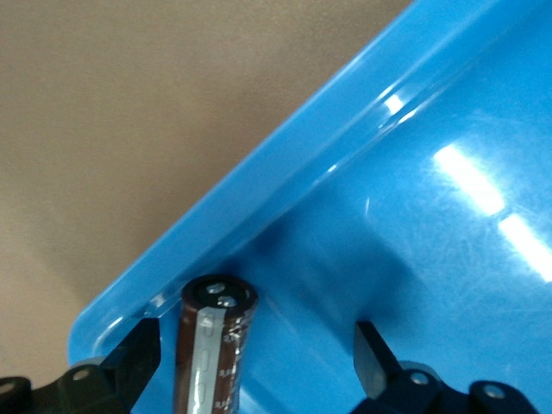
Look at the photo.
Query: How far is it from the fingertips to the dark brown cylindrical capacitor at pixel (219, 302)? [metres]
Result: 0.050
